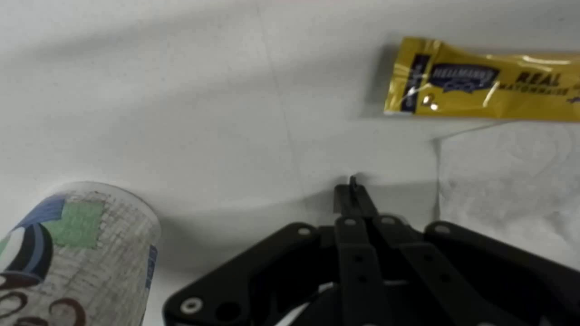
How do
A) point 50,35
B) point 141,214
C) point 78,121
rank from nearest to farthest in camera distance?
point 50,35
point 78,121
point 141,214

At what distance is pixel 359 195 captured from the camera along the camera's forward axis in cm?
15.3

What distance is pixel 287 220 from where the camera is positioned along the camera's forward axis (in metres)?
0.188

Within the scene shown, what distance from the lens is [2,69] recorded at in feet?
0.419

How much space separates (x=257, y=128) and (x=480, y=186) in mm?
120

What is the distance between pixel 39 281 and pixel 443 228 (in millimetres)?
146

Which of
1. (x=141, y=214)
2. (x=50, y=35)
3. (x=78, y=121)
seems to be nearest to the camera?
(x=50, y=35)

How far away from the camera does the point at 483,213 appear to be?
18.7cm

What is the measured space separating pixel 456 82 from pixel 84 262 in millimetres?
163

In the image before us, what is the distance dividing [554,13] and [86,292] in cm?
20.0

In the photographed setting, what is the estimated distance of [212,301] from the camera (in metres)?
0.087

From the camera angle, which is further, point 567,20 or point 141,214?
point 141,214

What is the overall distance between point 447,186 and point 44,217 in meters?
0.191

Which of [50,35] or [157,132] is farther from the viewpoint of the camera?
[157,132]

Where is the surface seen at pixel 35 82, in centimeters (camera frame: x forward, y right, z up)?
(13.1, -10.1, 3.3)

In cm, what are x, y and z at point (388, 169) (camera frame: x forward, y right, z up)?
(16.6, 4.8, -0.2)

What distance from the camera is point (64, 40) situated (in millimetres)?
122

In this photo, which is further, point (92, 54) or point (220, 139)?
point (220, 139)

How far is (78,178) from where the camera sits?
0.539ft

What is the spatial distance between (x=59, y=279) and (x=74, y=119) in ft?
0.214

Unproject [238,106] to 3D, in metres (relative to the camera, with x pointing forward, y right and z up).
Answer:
(0.141, -0.023, 0.025)

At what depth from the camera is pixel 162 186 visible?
0.170m

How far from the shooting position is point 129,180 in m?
0.166
